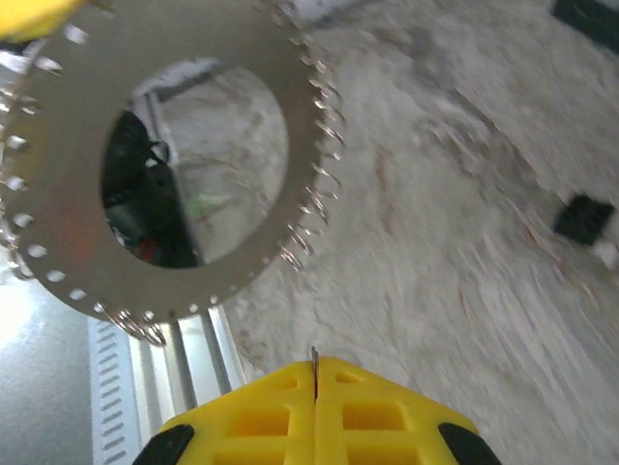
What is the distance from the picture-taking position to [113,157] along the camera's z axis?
0.337 metres

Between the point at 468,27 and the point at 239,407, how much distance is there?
0.594 m

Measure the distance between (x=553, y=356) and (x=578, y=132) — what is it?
0.751 feet

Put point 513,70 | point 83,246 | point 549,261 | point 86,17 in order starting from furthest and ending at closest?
point 513,70 > point 549,261 > point 83,246 > point 86,17

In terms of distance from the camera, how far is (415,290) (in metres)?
0.321

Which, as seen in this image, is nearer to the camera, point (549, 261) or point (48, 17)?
point (48, 17)

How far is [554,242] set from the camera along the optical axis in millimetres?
314

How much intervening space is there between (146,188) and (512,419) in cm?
35.7

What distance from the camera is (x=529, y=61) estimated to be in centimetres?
45.4

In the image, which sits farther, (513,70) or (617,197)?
(513,70)

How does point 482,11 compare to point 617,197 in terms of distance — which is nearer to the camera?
point 617,197

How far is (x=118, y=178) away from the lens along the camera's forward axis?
34.5 centimetres

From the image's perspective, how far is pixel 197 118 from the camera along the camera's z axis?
0.564m

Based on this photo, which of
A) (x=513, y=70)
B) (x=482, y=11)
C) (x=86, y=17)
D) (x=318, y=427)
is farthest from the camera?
(x=482, y=11)

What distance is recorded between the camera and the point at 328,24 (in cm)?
63.5

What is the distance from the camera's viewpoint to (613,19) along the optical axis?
40.8cm

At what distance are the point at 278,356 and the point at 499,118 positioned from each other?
0.327 m

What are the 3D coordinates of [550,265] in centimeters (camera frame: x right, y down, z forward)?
(18.6, 2.6, 30.4)

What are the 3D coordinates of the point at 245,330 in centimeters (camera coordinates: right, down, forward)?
(-5.5, 8.4, 33.9)

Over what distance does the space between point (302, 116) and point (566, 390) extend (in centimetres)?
24.1

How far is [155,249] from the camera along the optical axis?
0.415 m

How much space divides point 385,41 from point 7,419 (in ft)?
2.008

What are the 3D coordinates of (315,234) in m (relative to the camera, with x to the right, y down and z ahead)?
(0.005, 0.001, 0.382)
